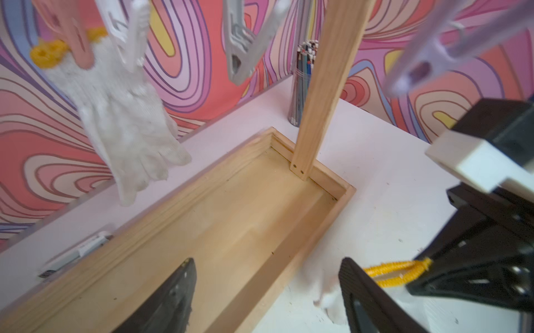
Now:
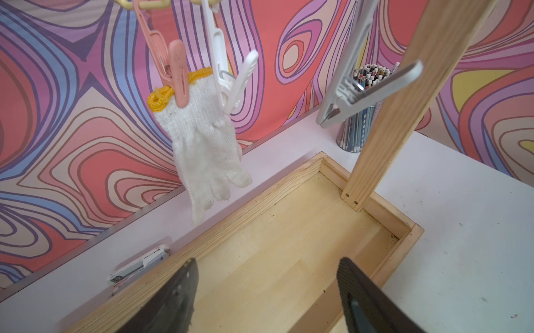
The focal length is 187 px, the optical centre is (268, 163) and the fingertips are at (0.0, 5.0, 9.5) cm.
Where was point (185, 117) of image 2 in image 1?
[91, 80]
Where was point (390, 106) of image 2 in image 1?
[317, 75]
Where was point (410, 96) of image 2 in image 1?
[331, 63]
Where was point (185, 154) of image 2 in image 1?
[99, 124]
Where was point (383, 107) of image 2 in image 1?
[313, 76]
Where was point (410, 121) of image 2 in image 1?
[334, 87]
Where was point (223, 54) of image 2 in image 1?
[115, 1]
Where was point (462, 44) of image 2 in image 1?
[363, 10]
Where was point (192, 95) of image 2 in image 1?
[97, 55]
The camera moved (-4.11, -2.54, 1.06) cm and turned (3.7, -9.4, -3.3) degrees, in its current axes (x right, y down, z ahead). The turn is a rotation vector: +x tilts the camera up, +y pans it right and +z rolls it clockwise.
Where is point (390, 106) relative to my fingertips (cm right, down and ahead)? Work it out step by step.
Same point in image 1: (317, 75)
Lens distortion: small
Without the rotation = (317, 75) rotated by (-3.7, 9.4, 3.3) degrees = (355, 88)
Parallax in x = 355 - 390 = -35 px
Pixels from centre = 355 - 268 = 87 px
Depth = (focal length * move right - pixels from centre * move ahead) / parallax = (187 * (-4.11) - 87 * 1.06) / (-35) = (-768.57 - 92.22) / (-35) = -860.79 / (-35) = 24.6 cm
Right of the camera ~ 16.1 cm
Down from the camera ~ -7.1 cm
From the fingertips = (right, down, depth) - fingertips = (16.1, -7.1, 24.6) - (0.0, 5.0, 9.5) = (16.1, -12.1, 15.1) cm
If I closed now, would that point be between the fingertips? no
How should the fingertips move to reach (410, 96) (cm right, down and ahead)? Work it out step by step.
Same point in image 1: (331, 63)
Lens distortion: small
Without the rotation = (331, 63) rotated by (-3.7, 9.4, 3.3) degrees = (370, 76)
Parallax in x = 370 - 410 = -40 px
Pixels from centre = 370 - 268 = 102 px
Depth = (focal length * move right - pixels from centre * move ahead) / parallax = (187 * (-4.11) - 102 * 1.06) / (-40) = (-768.57 - 108.12) / (-40) = -876.69 / (-40) = 21.9 cm
Right of the camera ~ 16.7 cm
Down from the camera ~ -7.4 cm
From the fingertips = (right, down, depth) - fingertips = (16.7, -7.4, 21.9) - (0.0, 5.0, 9.5) = (16.7, -12.4, 12.4) cm
If I closed now, would that point be between the fingertips? no
